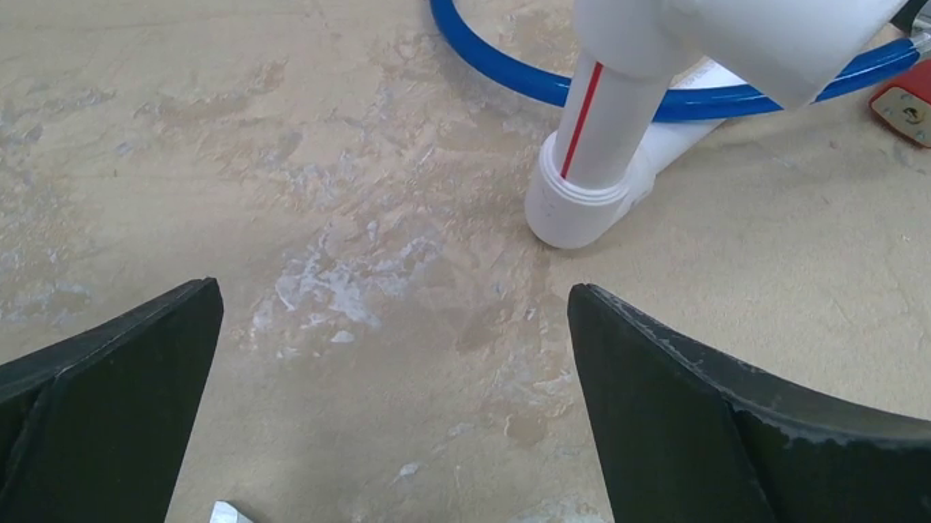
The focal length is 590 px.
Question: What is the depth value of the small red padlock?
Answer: 247 mm

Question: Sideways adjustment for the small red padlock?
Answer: 223 mm right

